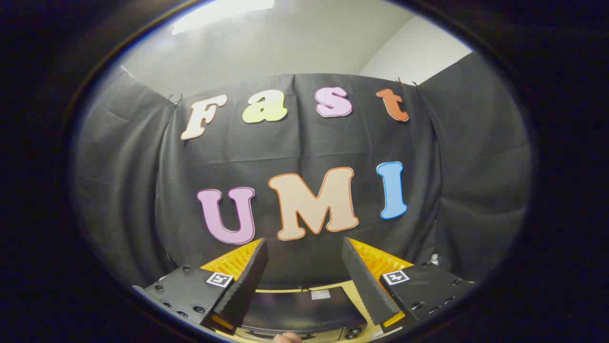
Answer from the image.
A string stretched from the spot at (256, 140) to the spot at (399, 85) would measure 1.156 m.
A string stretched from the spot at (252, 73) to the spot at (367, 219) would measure 2.633 m.
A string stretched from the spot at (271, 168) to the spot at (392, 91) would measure 1.009 m.
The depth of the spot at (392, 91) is 0.816 m.
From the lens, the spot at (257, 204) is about 0.600 m away.
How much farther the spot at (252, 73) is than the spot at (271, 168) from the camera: 1.148 m.
